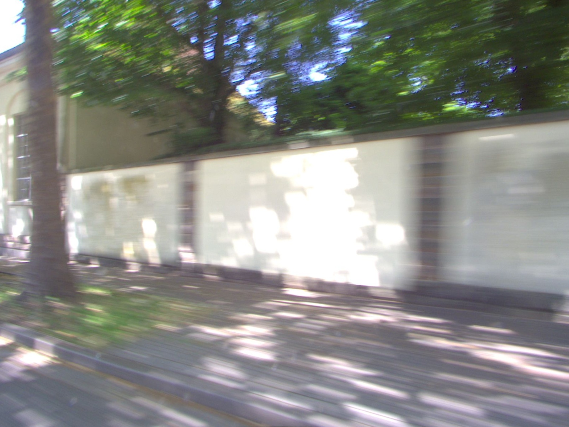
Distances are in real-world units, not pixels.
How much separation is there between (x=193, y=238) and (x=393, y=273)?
4715mm

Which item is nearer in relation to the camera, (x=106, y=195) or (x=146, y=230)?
(x=146, y=230)

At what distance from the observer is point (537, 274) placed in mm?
4861

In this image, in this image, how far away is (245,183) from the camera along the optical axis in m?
7.55

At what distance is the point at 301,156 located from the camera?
6847mm

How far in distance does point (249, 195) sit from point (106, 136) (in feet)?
28.1

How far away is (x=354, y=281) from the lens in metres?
6.21

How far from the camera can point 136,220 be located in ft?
31.3

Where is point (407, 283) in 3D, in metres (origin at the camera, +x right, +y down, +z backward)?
(2.00, 1.09, -5.70)

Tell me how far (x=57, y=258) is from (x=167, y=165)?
3.90m

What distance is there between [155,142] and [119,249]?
6533mm

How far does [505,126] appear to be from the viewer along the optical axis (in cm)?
504

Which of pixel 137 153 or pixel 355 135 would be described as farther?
pixel 137 153

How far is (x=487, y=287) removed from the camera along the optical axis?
5.13 meters

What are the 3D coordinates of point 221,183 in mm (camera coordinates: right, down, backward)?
(-1431, -644, -7909)

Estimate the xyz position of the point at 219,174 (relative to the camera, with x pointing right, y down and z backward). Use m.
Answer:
(-1.49, -0.85, -7.95)

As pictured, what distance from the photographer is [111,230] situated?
10138 mm

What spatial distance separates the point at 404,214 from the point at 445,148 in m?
1.15

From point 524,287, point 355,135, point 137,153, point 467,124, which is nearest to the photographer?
point 524,287

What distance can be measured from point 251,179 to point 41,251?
394cm

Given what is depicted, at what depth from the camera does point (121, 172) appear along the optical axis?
388 inches

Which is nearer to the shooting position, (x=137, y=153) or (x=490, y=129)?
(x=490, y=129)

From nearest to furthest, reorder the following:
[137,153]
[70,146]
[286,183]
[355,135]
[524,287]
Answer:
1. [524,287]
2. [355,135]
3. [286,183]
4. [70,146]
5. [137,153]
